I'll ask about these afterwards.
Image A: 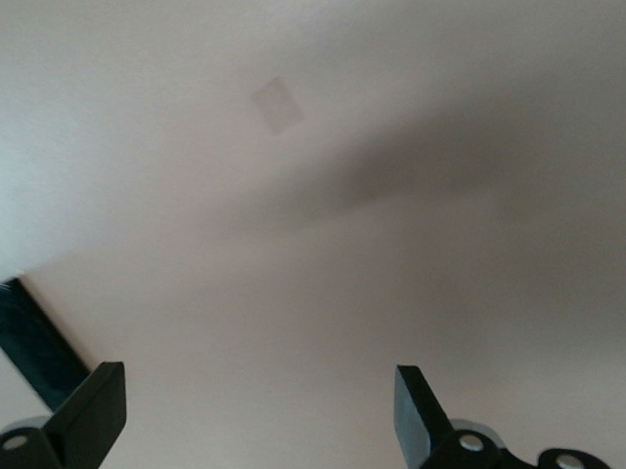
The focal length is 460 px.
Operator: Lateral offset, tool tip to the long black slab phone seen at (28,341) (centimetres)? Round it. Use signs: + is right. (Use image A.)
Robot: -23
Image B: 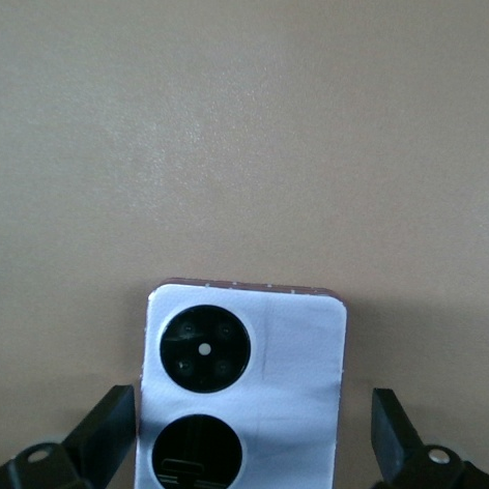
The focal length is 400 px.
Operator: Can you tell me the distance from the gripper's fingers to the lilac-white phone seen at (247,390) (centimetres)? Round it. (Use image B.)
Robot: 3
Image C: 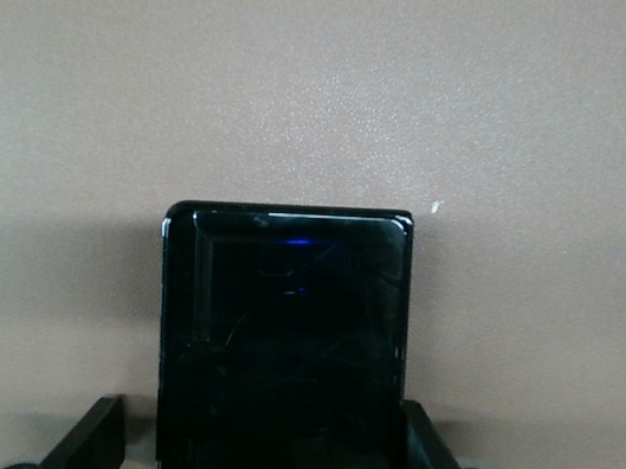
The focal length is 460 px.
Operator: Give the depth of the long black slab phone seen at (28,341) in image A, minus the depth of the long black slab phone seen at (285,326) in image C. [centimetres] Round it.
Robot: 30
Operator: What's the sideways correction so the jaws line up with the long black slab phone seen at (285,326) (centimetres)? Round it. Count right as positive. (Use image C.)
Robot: +1
